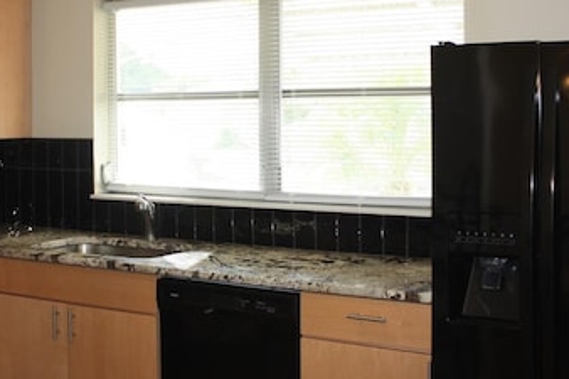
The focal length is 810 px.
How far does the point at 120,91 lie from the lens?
13.6 ft

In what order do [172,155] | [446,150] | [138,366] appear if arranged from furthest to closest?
[172,155], [138,366], [446,150]

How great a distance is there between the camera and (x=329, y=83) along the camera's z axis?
3514mm

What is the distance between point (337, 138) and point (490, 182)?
42.6 inches

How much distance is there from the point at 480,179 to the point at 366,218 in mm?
931

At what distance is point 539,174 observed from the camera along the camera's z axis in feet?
8.13

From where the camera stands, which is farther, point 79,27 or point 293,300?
point 79,27

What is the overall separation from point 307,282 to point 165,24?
164 cm

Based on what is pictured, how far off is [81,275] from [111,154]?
93 centimetres

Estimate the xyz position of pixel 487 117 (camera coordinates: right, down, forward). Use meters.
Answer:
(0.63, -0.23, 2.53)

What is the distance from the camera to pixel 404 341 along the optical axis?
2.80 meters

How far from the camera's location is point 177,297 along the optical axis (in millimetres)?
3195

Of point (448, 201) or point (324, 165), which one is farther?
point (324, 165)

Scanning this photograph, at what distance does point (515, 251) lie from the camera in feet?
8.27

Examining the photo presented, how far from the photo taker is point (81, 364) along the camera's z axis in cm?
348

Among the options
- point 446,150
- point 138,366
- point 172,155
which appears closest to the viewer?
point 446,150

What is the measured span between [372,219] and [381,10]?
874 millimetres

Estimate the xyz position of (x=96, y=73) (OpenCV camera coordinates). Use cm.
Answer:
(-96, -59, 410)

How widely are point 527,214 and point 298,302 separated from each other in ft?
2.94

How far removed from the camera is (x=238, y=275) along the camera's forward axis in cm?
307

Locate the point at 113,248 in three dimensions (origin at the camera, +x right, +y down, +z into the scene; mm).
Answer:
(-819, 281, 3893)

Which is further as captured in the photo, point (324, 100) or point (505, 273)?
point (324, 100)

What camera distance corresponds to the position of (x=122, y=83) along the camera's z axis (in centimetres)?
412
